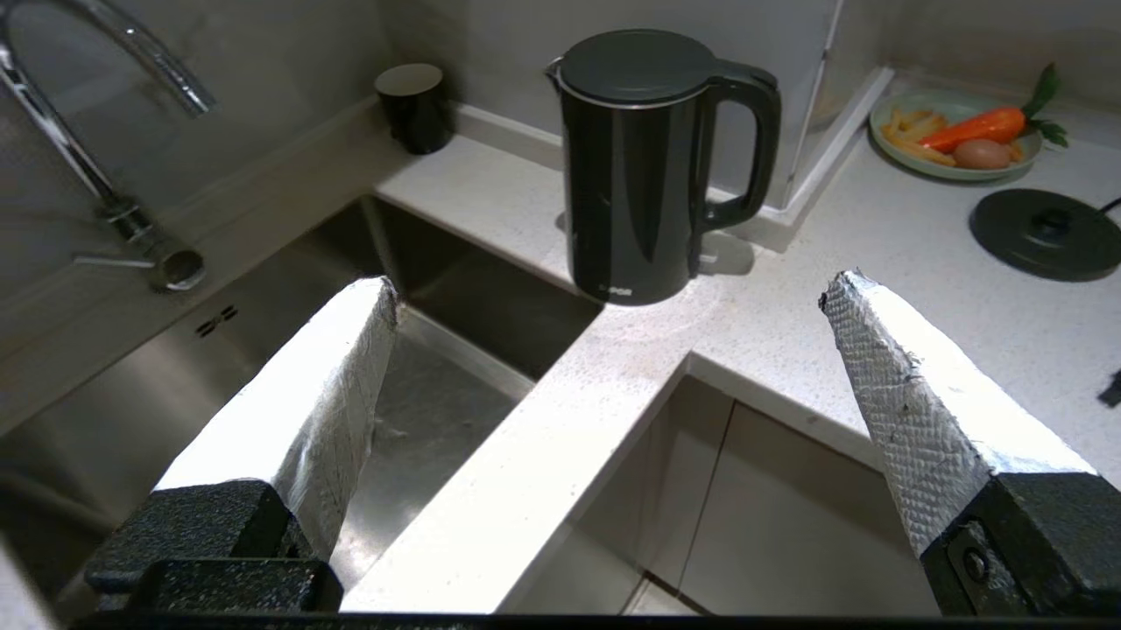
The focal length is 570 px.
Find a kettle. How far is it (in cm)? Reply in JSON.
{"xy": [643, 166], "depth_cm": 48.0}
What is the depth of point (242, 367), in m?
0.730
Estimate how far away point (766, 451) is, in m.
0.587
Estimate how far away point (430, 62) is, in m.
0.796
